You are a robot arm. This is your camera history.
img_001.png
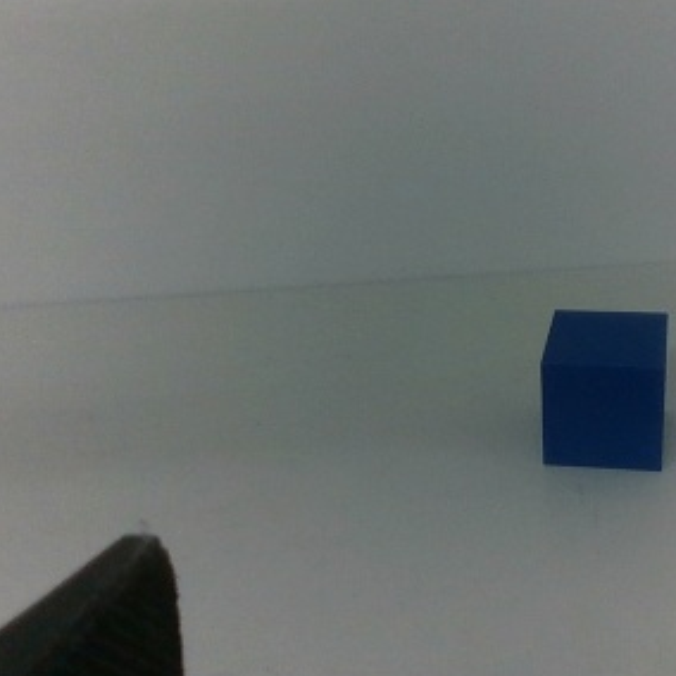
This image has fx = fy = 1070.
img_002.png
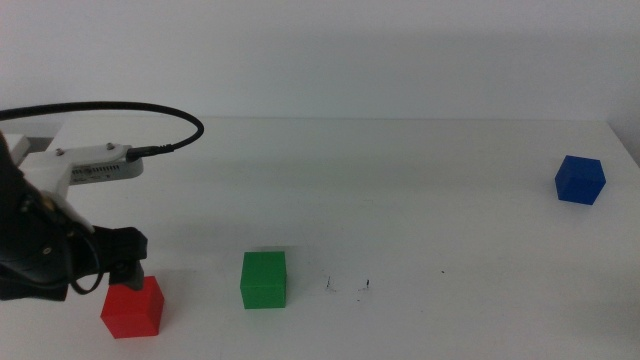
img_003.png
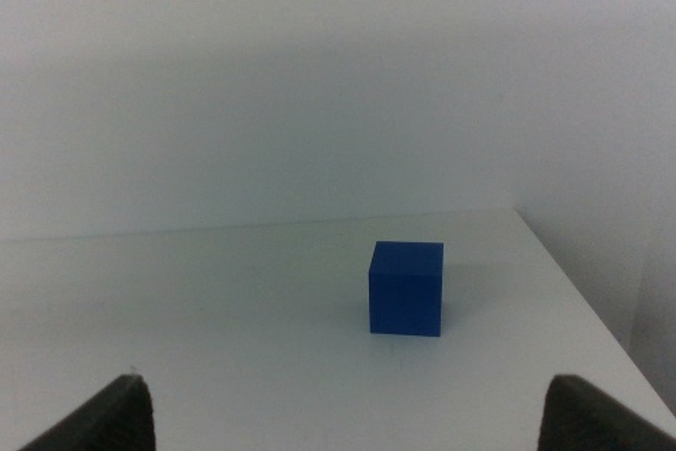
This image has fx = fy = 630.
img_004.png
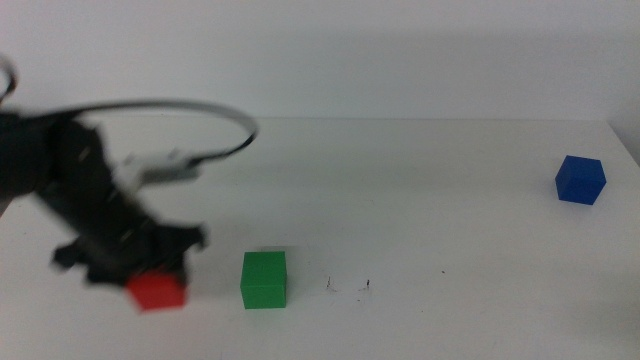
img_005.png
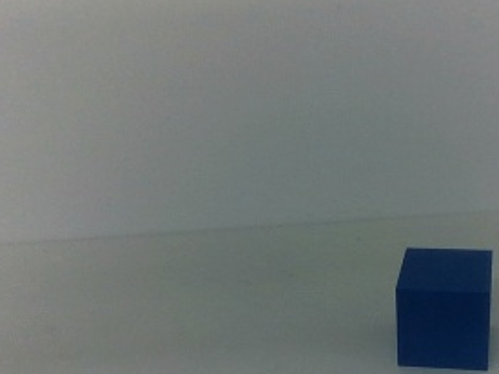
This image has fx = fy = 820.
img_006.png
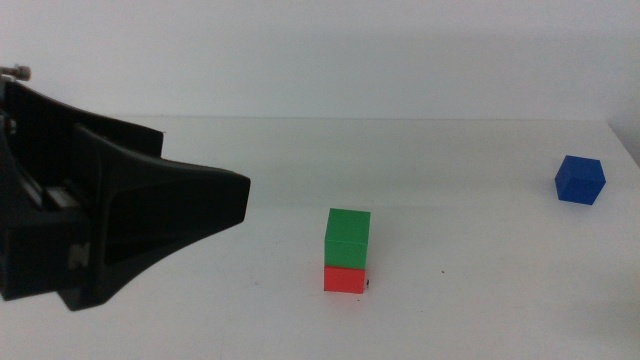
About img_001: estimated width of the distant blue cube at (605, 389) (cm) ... 5.0
